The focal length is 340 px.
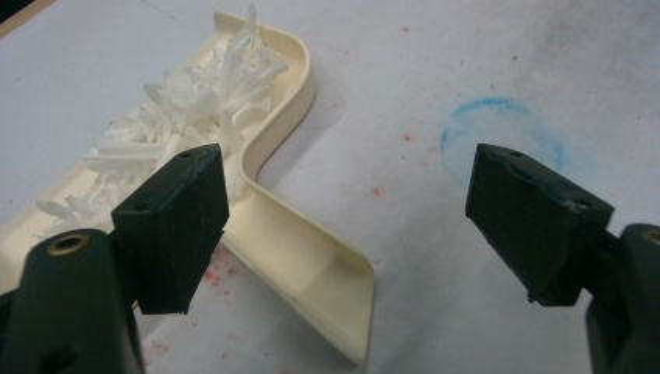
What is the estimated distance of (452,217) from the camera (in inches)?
5.05

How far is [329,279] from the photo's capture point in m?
0.128

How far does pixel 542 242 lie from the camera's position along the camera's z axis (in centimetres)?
7.6

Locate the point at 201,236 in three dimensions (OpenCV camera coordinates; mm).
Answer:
(-33, 13, 87)

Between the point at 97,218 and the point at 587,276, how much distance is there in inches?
6.60

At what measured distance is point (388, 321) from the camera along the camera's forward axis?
4.57 inches

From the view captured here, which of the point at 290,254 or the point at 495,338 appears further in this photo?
the point at 290,254

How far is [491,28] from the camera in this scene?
169 millimetres

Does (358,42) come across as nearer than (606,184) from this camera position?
No

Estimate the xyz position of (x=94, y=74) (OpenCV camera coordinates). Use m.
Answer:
(-0.166, -0.080, 0.236)

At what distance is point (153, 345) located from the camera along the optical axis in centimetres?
13.0

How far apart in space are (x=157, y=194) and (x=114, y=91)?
0.618 ft

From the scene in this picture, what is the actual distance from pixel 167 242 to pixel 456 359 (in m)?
0.093

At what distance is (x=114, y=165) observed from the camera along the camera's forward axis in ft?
0.482

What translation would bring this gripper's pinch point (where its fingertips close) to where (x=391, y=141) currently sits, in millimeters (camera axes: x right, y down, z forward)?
(23, -16, 44)

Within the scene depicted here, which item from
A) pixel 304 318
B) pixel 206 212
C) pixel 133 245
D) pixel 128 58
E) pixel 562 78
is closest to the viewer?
pixel 133 245

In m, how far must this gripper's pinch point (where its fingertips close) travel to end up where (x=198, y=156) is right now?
0.044

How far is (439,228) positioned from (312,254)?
0.165ft

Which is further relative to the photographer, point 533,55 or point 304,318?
point 533,55

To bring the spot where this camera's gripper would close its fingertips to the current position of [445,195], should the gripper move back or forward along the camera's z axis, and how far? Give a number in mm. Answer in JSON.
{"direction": "forward", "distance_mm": 26}

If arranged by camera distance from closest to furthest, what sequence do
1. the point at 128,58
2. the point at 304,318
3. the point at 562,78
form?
1. the point at 304,318
2. the point at 562,78
3. the point at 128,58

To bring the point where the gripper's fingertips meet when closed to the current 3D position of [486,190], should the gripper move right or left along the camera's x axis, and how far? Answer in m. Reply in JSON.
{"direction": "right", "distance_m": 0.039}

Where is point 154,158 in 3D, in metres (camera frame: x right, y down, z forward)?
(-0.078, -0.013, 0.149)

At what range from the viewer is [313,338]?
0.119m

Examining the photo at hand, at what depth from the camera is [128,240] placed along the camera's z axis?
70mm

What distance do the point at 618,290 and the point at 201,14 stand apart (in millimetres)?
269

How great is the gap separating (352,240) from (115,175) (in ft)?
0.357
